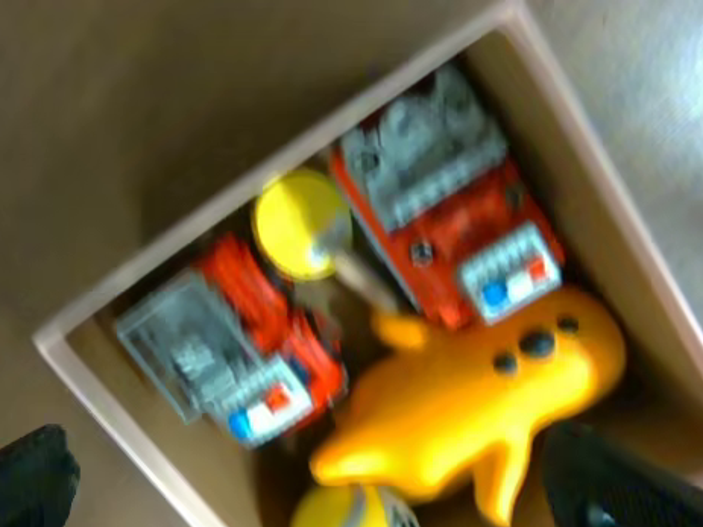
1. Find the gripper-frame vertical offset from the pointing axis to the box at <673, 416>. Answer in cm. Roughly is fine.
down by 7 cm
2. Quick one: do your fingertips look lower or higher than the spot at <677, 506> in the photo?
higher
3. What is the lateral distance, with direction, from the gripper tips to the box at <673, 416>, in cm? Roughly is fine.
right by 15 cm
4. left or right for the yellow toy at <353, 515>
right
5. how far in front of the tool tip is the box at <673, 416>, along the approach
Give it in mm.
about 85 mm
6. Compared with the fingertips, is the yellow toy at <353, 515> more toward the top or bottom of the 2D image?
bottom
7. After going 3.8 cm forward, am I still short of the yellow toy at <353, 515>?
yes
